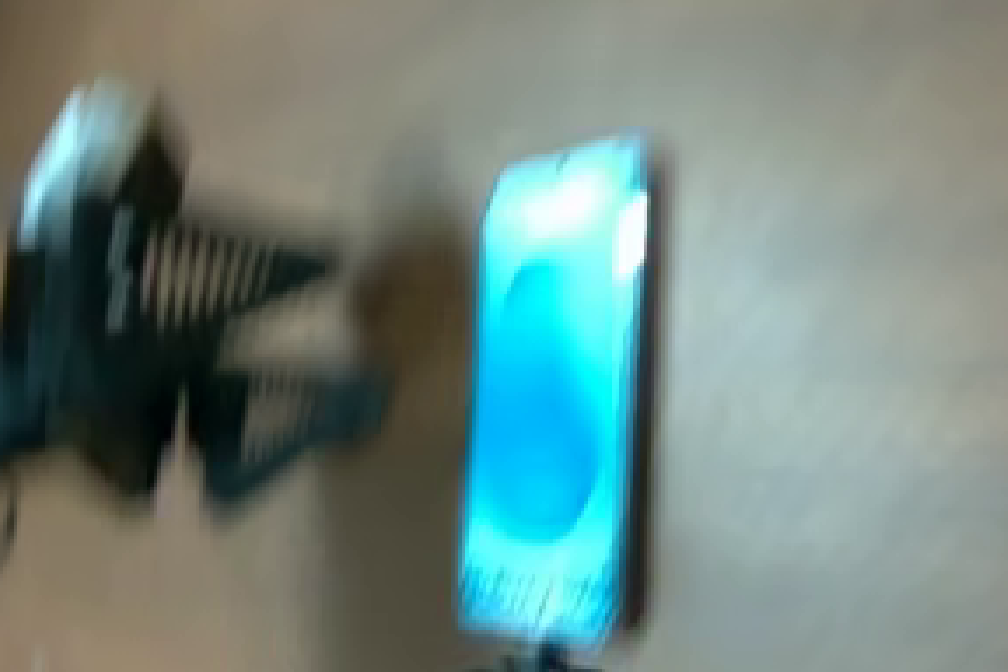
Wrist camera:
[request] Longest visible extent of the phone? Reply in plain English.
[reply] Around 15.1 centimetres long.
